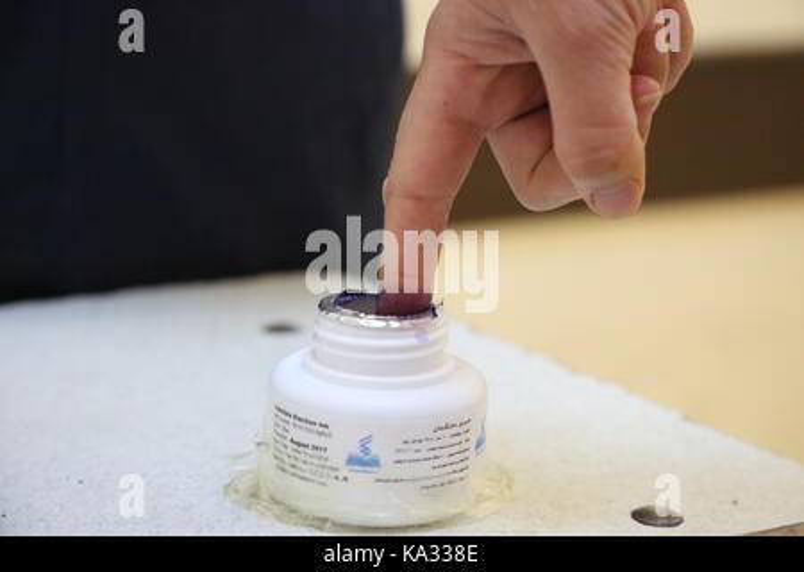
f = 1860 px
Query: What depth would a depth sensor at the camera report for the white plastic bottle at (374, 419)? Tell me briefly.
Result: Somewhere near 20.5in.
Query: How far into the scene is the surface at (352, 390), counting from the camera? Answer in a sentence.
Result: The depth is 20.8in.
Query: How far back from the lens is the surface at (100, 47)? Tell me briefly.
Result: 30.1in from the camera.
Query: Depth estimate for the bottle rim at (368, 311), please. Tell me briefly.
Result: About 21.5in from the camera.
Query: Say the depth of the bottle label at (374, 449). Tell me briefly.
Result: Roughly 20.6in from the viewpoint.
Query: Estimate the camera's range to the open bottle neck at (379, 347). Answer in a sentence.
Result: It's about 20.8in away.
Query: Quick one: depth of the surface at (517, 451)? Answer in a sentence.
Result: That's 23.6in.
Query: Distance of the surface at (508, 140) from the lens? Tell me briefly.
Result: About 22.4in.
